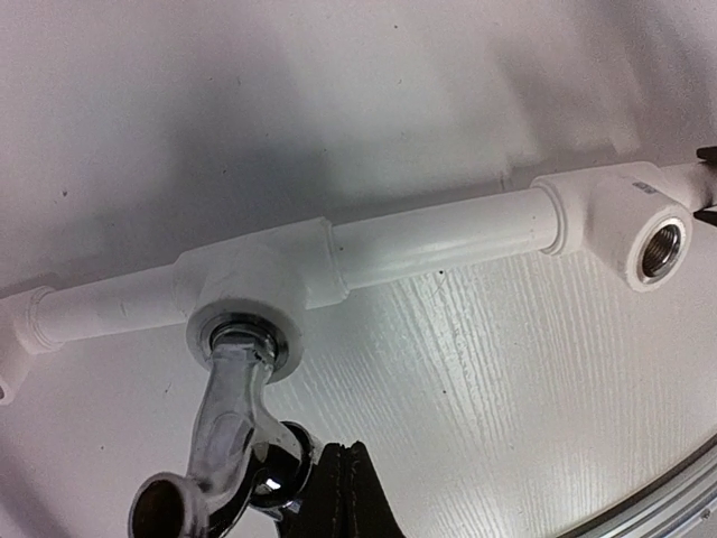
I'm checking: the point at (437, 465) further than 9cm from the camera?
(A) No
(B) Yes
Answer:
B
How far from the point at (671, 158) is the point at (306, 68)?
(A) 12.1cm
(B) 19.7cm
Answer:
B
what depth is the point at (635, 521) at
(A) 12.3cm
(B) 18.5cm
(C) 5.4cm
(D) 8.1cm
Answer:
B
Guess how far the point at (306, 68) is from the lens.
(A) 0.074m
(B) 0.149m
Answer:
B
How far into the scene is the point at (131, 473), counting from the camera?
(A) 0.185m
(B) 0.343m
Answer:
A
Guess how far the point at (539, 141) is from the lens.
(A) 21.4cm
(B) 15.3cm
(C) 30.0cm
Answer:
B
